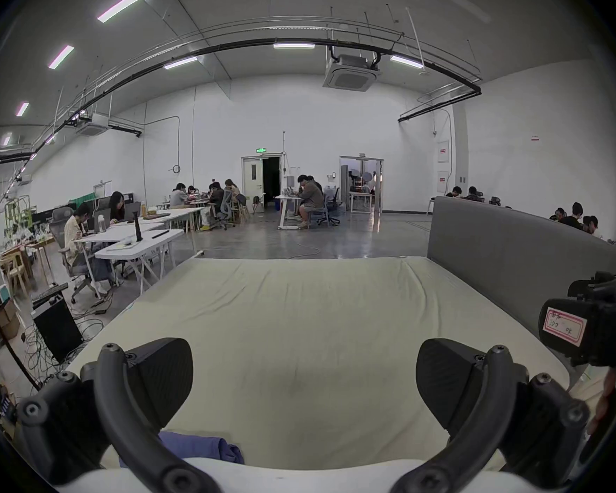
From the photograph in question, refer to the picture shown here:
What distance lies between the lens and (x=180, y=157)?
619.4cm

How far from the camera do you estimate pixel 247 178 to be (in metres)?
6.717

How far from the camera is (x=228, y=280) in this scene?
1119mm

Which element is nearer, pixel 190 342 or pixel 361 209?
pixel 190 342

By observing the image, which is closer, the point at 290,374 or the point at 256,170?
the point at 290,374

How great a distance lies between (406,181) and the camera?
696.9 centimetres

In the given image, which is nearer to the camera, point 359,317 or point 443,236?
point 359,317

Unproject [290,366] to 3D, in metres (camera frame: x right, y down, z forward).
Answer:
(-0.052, 0.384, 0.569)

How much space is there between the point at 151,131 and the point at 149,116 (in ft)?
2.587

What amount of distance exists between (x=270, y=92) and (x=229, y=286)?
7498 mm

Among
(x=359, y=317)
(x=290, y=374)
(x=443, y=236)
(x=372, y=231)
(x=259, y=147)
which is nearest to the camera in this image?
(x=290, y=374)

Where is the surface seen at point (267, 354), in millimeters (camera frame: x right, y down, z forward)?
(-137, 372, 612)

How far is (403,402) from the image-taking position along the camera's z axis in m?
0.407

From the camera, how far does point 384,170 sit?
6.831 meters

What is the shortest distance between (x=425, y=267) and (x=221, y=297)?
1.345 meters

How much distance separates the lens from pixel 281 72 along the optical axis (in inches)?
210.07

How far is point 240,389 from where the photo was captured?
467mm

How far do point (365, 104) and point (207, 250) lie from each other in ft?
23.571

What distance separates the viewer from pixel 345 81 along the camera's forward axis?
10.457 ft

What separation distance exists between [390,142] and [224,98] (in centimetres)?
646.8

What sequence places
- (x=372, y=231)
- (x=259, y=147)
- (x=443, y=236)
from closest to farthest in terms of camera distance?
(x=443, y=236) < (x=372, y=231) < (x=259, y=147)

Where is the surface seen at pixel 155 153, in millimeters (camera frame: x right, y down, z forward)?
(-6240, -3770, 6018)

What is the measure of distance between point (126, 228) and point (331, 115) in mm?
7028
